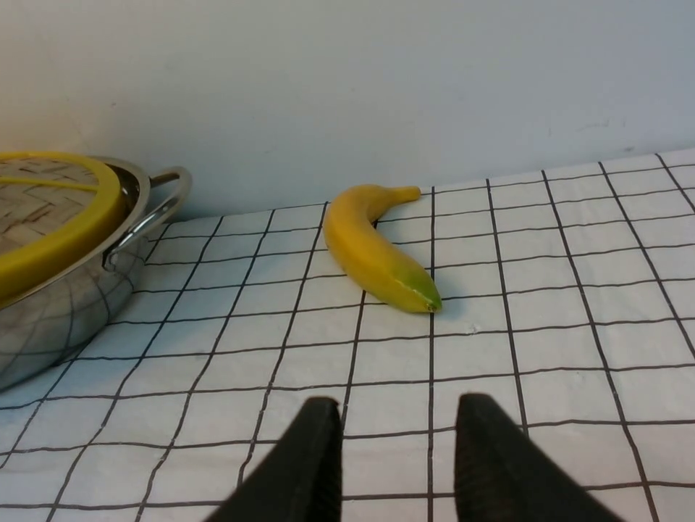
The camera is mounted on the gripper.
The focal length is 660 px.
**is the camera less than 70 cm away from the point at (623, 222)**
yep

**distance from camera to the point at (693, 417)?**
30.6 cm

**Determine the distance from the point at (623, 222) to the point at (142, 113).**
38.2 cm

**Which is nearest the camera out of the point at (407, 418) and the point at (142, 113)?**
the point at (407, 418)

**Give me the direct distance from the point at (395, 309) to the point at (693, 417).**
18.4 cm

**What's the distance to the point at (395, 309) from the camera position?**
42.7 cm

